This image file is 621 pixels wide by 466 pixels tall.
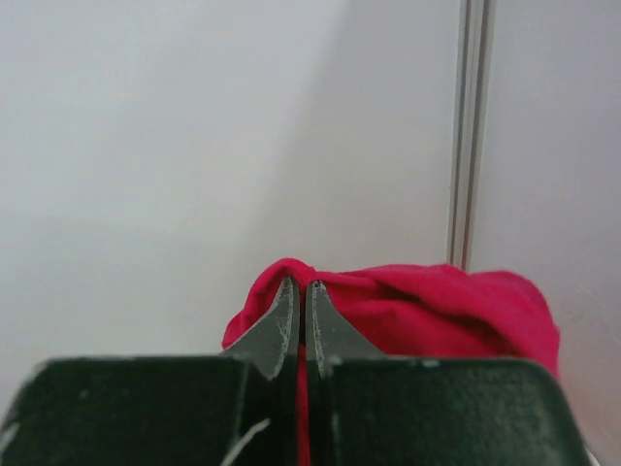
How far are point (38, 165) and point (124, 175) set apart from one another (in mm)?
85

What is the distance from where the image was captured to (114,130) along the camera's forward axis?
0.414 m

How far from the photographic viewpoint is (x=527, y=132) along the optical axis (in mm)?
452

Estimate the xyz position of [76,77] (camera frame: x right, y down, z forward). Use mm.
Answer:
(-235, -159, 380)

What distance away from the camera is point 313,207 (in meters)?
0.538

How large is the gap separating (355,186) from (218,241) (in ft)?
0.676

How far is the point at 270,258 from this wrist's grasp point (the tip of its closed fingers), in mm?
413

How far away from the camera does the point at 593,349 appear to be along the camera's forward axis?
1.528 feet

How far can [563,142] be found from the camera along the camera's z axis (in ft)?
1.340

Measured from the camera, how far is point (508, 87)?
0.455 m

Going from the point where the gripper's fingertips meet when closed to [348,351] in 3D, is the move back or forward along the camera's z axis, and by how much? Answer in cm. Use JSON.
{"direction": "back", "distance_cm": 7.0}

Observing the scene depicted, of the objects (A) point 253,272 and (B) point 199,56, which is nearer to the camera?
(B) point 199,56

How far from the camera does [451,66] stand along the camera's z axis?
0.492 metres

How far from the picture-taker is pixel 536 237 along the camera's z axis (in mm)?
492

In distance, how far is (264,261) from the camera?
55.8 centimetres

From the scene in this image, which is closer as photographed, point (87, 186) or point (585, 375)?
point (87, 186)

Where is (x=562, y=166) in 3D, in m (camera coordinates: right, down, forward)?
(0.283, -0.075, 0.419)

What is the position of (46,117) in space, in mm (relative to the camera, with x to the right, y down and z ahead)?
(-271, -120, 388)

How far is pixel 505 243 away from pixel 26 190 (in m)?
0.618

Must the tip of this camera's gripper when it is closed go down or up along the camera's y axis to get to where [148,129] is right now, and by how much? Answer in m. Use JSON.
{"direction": "up", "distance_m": 0.138}

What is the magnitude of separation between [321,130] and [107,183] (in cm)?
26.5

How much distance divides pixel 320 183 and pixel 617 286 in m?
0.361

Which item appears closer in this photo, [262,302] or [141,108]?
[262,302]

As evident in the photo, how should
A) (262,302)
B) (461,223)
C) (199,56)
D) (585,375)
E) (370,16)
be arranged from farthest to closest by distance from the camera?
(461,223)
(585,375)
(370,16)
(199,56)
(262,302)

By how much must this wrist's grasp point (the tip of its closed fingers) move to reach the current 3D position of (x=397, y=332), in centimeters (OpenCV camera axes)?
(3.7, 1.9, 0.3)

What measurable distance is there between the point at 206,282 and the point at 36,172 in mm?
244

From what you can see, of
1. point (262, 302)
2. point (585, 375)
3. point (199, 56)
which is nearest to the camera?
point (262, 302)
